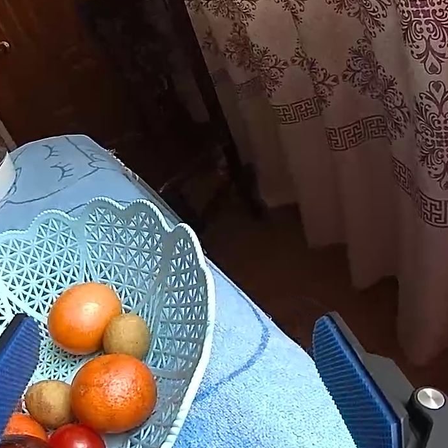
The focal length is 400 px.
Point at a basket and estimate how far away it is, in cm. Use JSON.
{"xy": [153, 263], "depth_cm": 21.3}
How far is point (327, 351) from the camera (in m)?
0.101
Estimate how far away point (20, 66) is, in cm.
180.5
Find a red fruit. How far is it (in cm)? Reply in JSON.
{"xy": [75, 443], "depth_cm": 14.5}
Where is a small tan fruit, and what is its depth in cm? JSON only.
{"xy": [125, 336], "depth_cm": 18.8}
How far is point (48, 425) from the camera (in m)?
0.166
